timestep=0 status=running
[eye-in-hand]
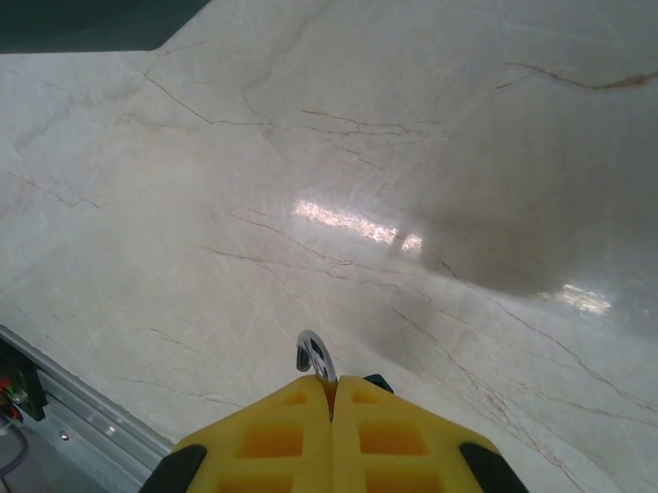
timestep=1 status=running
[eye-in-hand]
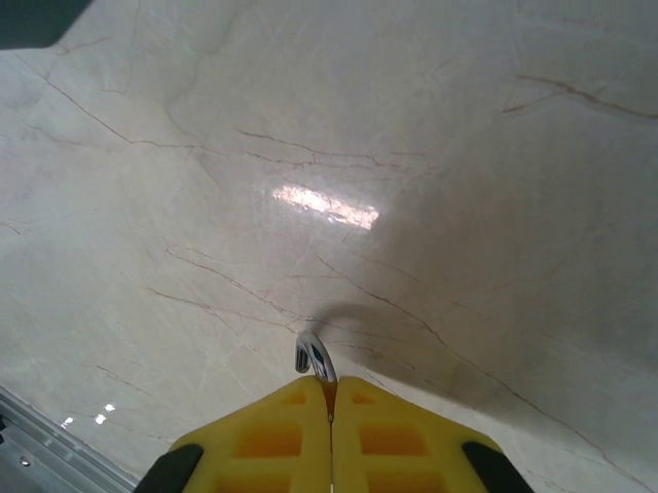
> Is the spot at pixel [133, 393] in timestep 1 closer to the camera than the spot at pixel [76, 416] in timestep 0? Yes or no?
yes
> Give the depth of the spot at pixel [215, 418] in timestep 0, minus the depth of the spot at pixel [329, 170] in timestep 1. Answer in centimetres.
13.2
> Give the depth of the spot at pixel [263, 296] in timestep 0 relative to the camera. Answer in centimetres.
15.5
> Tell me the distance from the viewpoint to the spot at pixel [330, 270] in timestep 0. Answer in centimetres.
13.3
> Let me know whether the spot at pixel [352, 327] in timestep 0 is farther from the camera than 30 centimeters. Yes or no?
no
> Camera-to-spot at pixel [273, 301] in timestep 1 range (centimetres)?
10.6
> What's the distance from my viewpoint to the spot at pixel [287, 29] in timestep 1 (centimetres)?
7.1
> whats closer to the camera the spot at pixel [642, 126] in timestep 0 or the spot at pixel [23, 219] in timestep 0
spot at pixel [642, 126] in timestep 0
